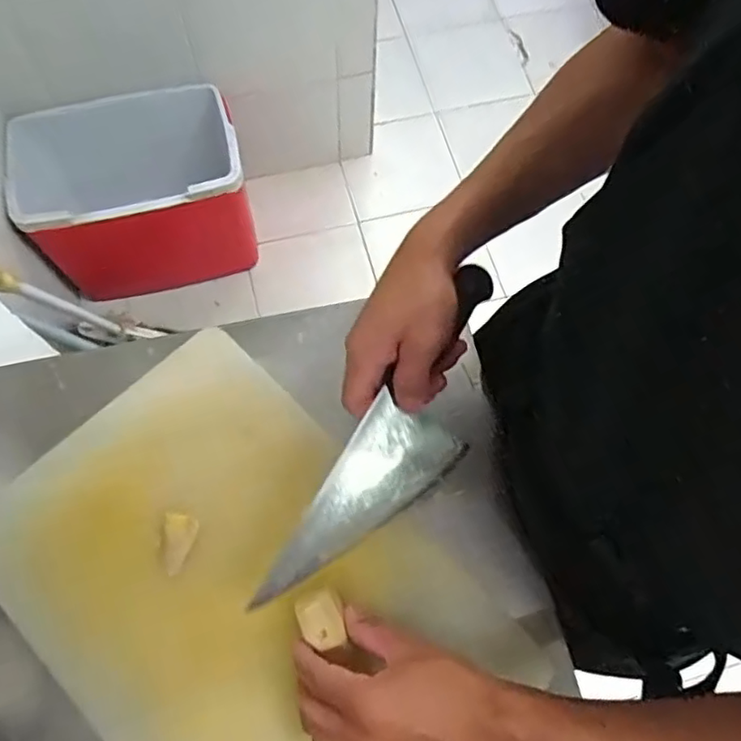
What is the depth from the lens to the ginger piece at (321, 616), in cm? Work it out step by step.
Edge pixels: (313, 591), (330, 650)
Physical span across the line of sight ≈ 4.3 cm
Apparent span = √((330 - 313)² + (650 - 591)²) = 61 px
Focal length ≈ 610 px
Distance from the camera = focal length × physical span / apparent span = 610 × 4.3 / 61 = 43.0 cm
